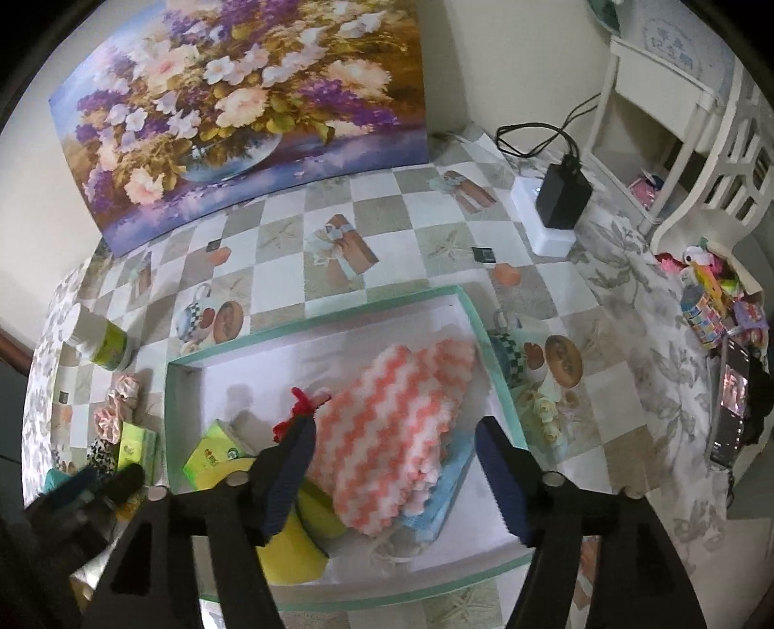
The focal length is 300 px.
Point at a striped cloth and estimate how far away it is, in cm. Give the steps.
Pixel: (380, 431)
Opposite edges: (321, 407), (443, 446)
Apparent size = sqrt((443 - 321)^2 + (446 - 407)^2) = 128 px
True size ≈ 7.9 cm
Distance = focal length * true size / apparent size = 300 * 7.9 / 128 = 18.5 cm
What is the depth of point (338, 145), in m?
0.337
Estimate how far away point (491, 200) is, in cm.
33.0
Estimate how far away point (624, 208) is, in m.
0.336
